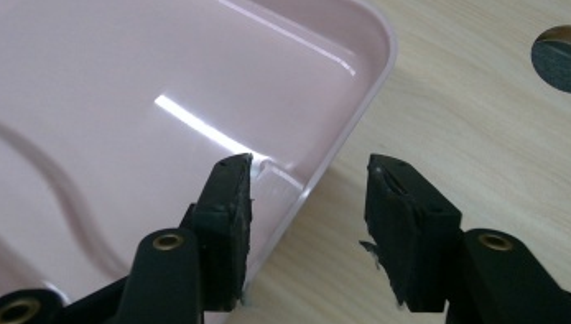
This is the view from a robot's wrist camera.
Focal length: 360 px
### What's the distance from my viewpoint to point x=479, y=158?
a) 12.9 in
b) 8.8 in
b

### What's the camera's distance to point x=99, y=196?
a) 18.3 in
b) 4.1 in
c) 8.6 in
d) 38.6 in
c

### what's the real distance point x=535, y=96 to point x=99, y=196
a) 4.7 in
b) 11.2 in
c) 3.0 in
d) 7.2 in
b

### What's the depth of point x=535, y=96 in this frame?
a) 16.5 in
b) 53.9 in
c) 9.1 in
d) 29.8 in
c

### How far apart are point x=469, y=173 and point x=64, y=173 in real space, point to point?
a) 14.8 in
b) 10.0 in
b

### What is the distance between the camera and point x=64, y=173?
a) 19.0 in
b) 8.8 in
b

